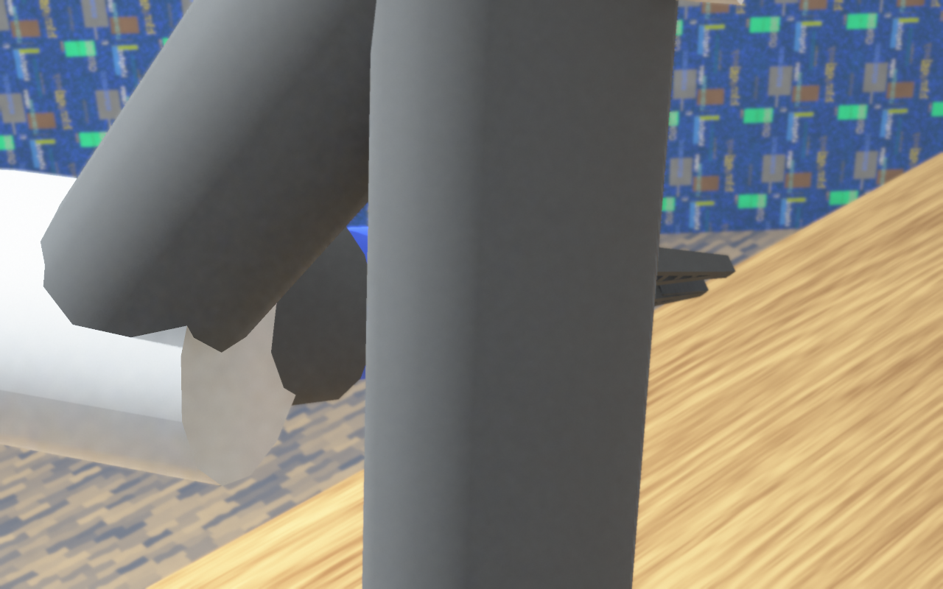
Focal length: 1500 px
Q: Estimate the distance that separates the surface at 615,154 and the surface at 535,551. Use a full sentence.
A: The direct distance between the surface at 615,154 and the surface at 535,551 works out to 0.081 meters.
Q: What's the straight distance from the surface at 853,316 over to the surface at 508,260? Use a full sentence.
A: A straight line from the surface at 853,316 to the surface at 508,260 would be 0.869 meters long.
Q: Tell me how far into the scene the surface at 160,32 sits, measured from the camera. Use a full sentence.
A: The camera is separated from the surface at 160,32 by 2.933 meters.
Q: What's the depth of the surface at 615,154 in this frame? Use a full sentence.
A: The surface at 615,154 lies at roughly 0.281 meters from the camera.
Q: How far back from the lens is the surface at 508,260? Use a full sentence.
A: The distance from the camera to the surface at 508,260 is 0.282 meters.
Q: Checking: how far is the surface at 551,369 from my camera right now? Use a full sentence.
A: Along the camera's viewing axis, the surface at 551,369 is 0.289 meters out.
